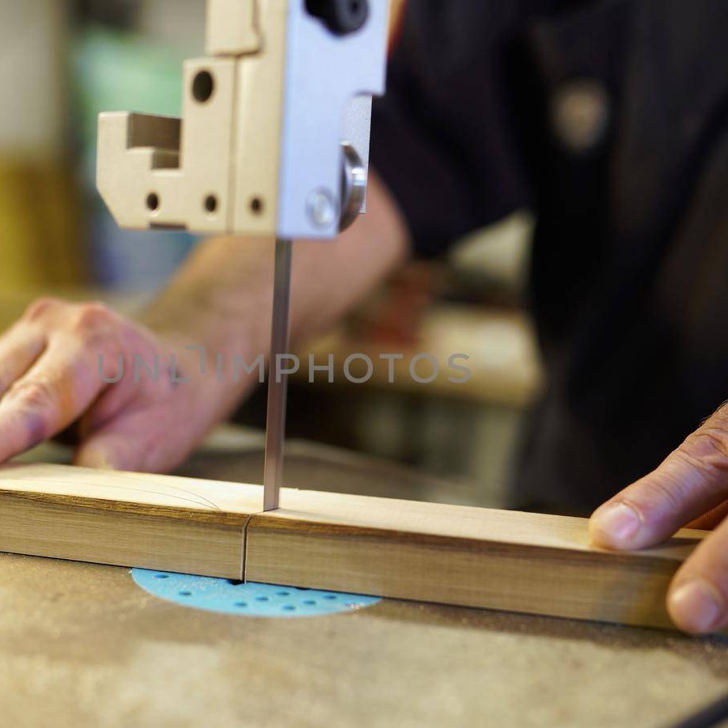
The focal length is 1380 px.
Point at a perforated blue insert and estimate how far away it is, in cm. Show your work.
Position in the image: (247, 594)
Edge pixels: (133, 579), (378, 600)
Apparent size = √((378 − 133)² + (600 − 579)²) = 246 px
Actual size ≈ 9.5 cm
Depth = focal length × actual size ÷ apparent size = 1380 × 9.5 ÷ 246 = 53.3 cm
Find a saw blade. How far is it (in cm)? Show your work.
Position in the image: (277, 374)
Edge pixels: (268, 510), (285, 240)
Apparent size = √((285 − 268)² + (510 − 240)²) = 271 px
Actual size ≈ 11.0 cm
Depth = focal length × actual size ÷ apparent size = 1380 × 11.0 ÷ 271 = 56.0 cm
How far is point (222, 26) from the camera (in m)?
0.497
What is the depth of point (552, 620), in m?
0.521
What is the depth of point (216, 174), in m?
0.499
